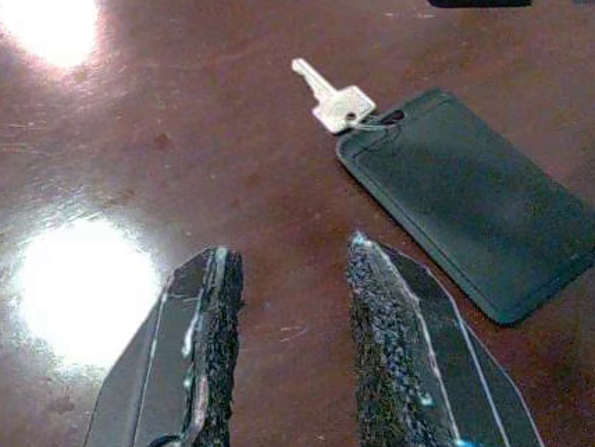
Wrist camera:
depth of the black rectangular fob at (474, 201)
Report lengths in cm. It's 23.1 cm away.
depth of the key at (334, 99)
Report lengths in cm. It's 27.2 cm away.
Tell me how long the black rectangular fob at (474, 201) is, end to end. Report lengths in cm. Around 10.4 cm long.
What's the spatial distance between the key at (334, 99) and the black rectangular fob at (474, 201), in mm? Straight line: 81 mm.
